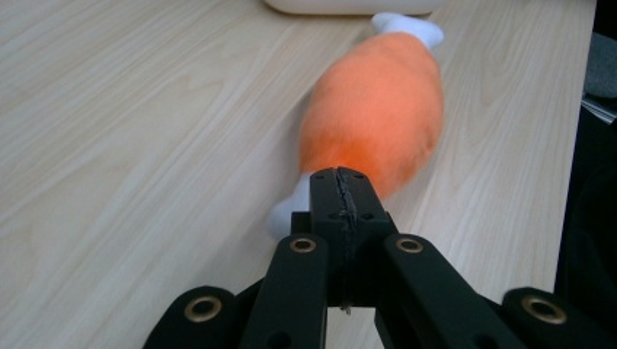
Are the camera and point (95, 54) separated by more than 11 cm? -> Yes
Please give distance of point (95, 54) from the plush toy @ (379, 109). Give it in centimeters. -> 19.4 cm
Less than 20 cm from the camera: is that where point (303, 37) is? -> No
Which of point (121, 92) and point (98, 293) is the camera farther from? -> Point (121, 92)
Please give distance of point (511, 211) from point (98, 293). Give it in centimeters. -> 23.5 cm
